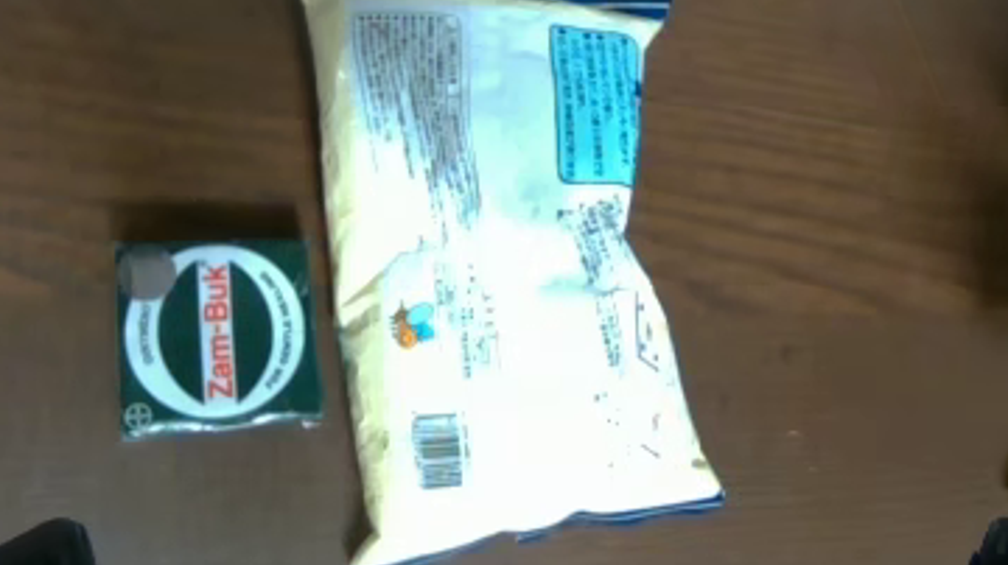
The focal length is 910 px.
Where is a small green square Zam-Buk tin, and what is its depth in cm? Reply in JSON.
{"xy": [217, 297], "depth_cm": 29.5}
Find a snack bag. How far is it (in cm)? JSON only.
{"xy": [527, 434], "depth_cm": 30.5}
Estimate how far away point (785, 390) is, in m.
0.39
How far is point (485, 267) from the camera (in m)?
0.31
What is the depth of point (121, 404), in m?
0.30
